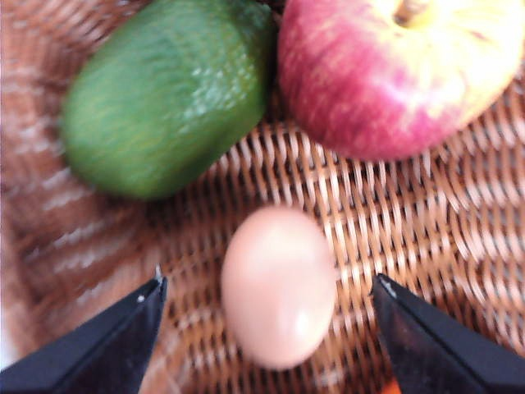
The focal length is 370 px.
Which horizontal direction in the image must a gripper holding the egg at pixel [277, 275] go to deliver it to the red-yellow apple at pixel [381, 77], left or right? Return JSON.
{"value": "right"}
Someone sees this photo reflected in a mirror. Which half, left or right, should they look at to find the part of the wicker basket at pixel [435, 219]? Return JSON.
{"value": "left"}
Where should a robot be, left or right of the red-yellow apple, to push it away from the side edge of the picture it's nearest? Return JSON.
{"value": "right"}
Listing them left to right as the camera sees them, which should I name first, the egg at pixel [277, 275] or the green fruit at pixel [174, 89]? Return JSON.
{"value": "the green fruit"}
